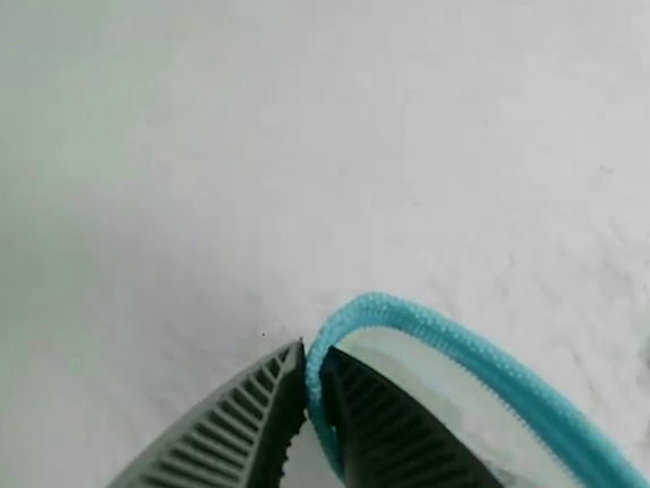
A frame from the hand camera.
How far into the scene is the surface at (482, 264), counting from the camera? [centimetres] 32.2 cm.
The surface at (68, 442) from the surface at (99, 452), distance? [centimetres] 1.9 cm.
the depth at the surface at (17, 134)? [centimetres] 33.4 cm.
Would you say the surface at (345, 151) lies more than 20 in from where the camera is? Nope.
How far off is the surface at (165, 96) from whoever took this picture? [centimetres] 34.2 cm.
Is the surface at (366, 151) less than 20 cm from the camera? Nope.
